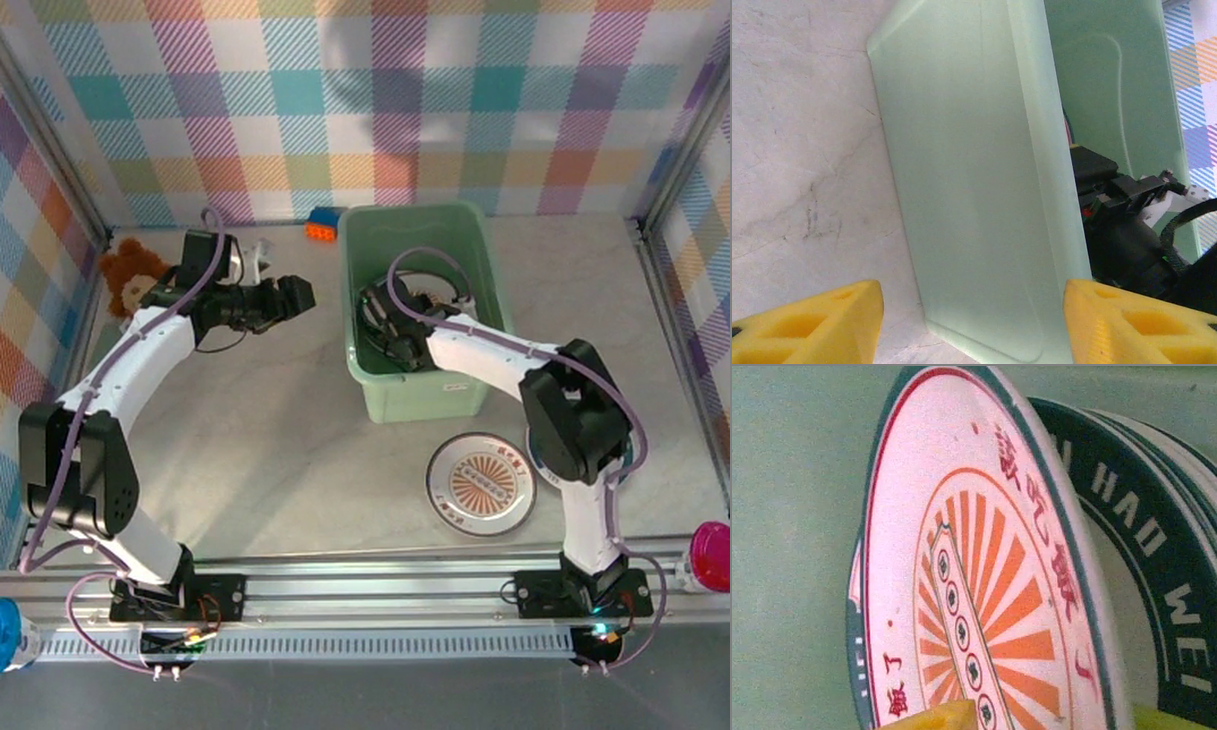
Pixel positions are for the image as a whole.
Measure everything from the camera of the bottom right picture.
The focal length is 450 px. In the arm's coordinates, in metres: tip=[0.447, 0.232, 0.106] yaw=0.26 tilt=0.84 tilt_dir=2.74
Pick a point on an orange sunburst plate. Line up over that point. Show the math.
Orange sunburst plate: at (981, 587)
Going straight down, the gripper lands at: (1199, 656)
Error right in the image ≈ -0.030 m
Error up in the image ≈ 0.027 m
Image right, in the arm's axes = (cos(yaw), sin(yaw)) = (cos(0.26), sin(0.26)) = (0.966, 0.257)
Image up, in the arm's axes = (-sin(yaw), cos(yaw)) = (-0.257, 0.966)
Move = error right · image right + error up · image up = -0.030 · (0.966, 0.257) + 0.027 · (-0.257, 0.966) = (-0.036, 0.018) m
Target = tip + move = (0.447, 0.232) + (-0.036, 0.018) = (0.411, 0.250) m
Length of the move = √((-0.036)² + 0.018²) = 0.040 m
Lined up to begin with (within 0.02 m)? 0.040 ≥ 0.02, so no
